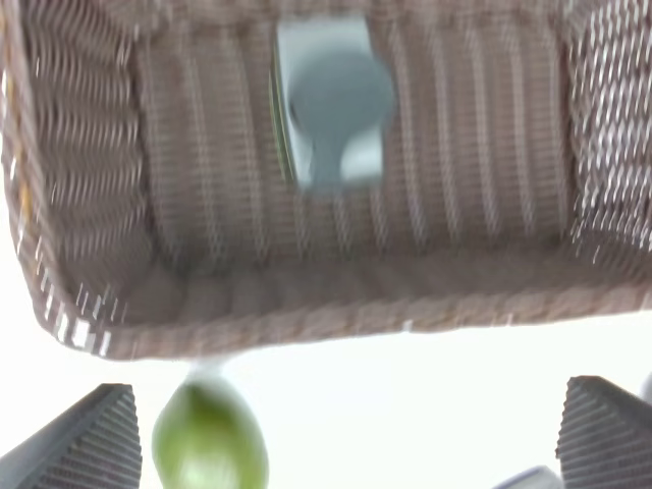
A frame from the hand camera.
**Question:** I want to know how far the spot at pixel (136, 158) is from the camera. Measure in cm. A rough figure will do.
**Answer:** 31

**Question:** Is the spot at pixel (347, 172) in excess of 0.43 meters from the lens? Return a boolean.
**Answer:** False

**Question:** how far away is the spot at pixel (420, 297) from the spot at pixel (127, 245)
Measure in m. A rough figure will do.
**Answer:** 0.14

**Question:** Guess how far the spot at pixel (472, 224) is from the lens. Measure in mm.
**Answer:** 350

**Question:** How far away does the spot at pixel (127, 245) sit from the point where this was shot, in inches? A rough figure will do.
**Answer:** 12

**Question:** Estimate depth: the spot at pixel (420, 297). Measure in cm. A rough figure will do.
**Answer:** 26

